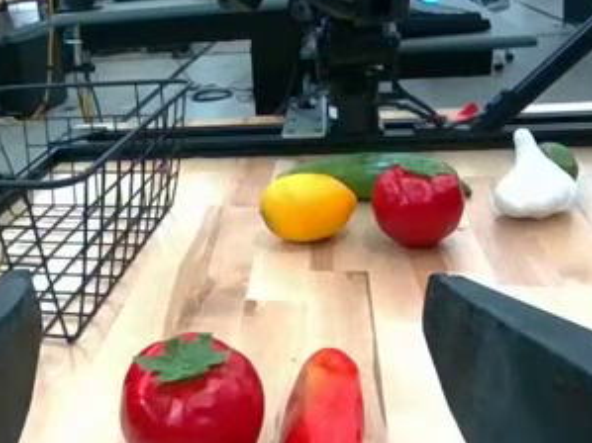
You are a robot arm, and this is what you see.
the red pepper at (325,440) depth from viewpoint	29.4 centimetres
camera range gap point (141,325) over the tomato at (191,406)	15.4 centimetres
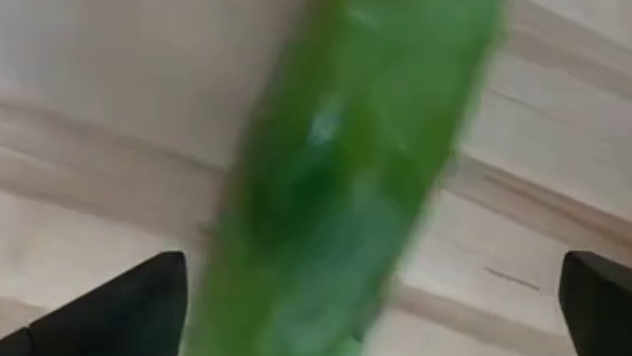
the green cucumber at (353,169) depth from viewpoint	12.6 centimetres
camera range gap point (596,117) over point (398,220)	2.9 centimetres
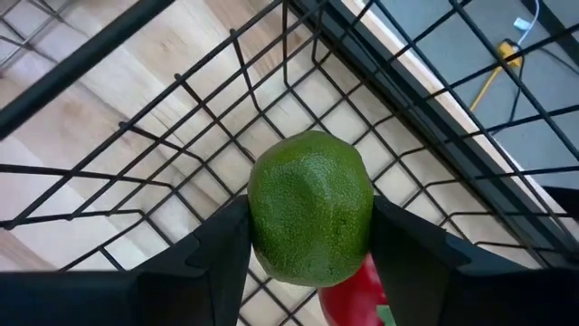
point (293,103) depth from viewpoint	20.0 centimetres
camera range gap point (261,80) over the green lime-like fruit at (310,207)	10.4 centimetres
